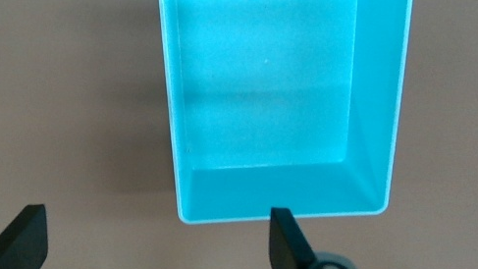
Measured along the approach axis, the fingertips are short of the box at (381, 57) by 0.259 meters.
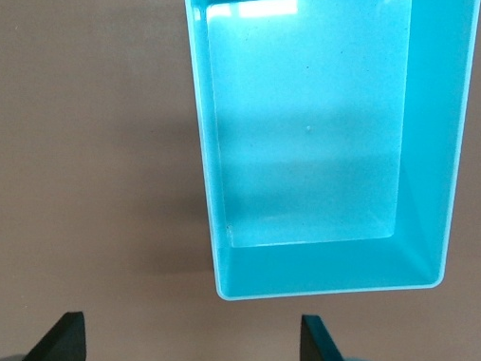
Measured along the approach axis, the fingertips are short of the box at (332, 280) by 0.231 meters.
